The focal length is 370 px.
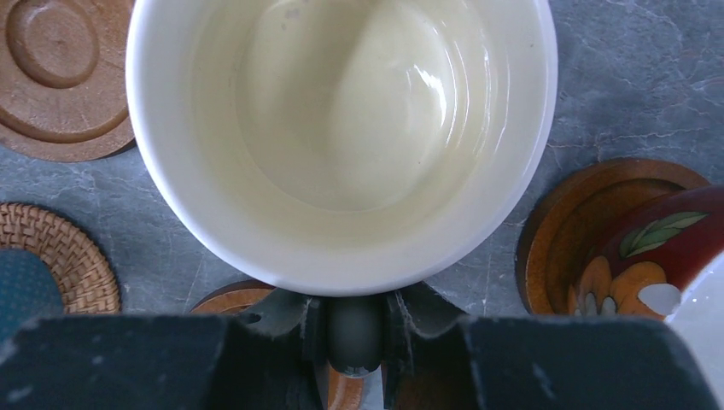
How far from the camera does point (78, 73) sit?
0.559ft

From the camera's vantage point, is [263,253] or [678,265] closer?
[263,253]

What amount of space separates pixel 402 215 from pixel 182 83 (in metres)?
0.068

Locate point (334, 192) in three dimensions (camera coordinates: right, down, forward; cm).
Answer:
(-0.9, -0.5, 12.3)

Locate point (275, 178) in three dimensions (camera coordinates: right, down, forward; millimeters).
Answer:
(-27, -9, 119)

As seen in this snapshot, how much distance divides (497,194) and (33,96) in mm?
208

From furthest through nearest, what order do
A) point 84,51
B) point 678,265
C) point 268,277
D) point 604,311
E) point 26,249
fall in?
point 26,249 → point 84,51 → point 604,311 → point 678,265 → point 268,277

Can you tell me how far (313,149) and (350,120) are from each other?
1.6cm

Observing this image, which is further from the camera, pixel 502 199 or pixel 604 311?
pixel 604 311

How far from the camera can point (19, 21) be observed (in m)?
0.165

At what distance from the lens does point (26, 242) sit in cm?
18.8

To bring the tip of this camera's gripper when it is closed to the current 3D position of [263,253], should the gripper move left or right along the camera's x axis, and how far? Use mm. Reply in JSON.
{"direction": "left", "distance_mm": 22}

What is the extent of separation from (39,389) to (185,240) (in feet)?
0.581

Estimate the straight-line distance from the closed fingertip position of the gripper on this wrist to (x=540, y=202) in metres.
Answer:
0.107

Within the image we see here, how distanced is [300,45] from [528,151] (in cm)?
7.8

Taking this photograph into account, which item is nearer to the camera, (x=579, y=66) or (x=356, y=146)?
(x=356, y=146)

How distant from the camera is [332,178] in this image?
0.124 meters

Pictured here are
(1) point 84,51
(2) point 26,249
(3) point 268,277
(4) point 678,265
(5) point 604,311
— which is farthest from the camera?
(2) point 26,249

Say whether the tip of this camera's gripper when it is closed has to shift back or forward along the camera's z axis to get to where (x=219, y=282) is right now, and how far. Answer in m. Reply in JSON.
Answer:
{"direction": "forward", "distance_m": 0.051}

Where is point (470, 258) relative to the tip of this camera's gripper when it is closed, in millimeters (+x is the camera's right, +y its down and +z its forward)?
(62, 11, 50)

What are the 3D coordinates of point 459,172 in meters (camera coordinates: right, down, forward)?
(0.028, -0.009, 0.103)

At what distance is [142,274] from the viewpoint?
0.651 feet

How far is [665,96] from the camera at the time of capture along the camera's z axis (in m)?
0.183

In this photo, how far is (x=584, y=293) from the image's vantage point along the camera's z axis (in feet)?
0.489

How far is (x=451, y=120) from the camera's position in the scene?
0.378ft

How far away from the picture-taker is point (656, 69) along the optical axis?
180 millimetres

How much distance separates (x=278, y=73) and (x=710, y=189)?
6.28 inches
